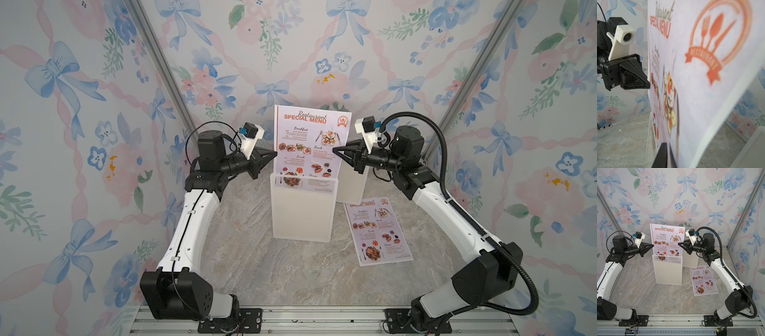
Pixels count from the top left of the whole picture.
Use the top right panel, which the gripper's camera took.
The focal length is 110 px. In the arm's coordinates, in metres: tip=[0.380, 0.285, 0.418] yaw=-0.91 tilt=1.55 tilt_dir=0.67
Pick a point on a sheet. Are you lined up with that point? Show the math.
Sheet: at (714, 72)
Where the gripper would land if it went straight down: (677, 148)
Offset right in the image ≈ 0.022 m
Offset up in the image ≈ -0.013 m, after correcting for the viewing angle (in raw pixels, the point is above the landing spot)
Image right, in the arm's axes = (cos(yaw), sin(yaw)) = (cos(-0.91), sin(-0.91)) = (0.614, -0.790)
Image up, in the arm's axes = (-sin(yaw), cos(yaw)) = (0.790, 0.614)
Move = offset right × image right + offset up × image up = 0.022 × (0.614, -0.790) + (-0.013) × (0.790, 0.614) = (0.003, -0.025) m
Target = tip + move = (0.380, 0.285) + (0.003, -0.025) = (0.383, 0.260) m
Length of the move = √(0.003² + (-0.025)²) = 0.025 m
Lined up (within 0.02 m)? 0.025 ≥ 0.02, so no
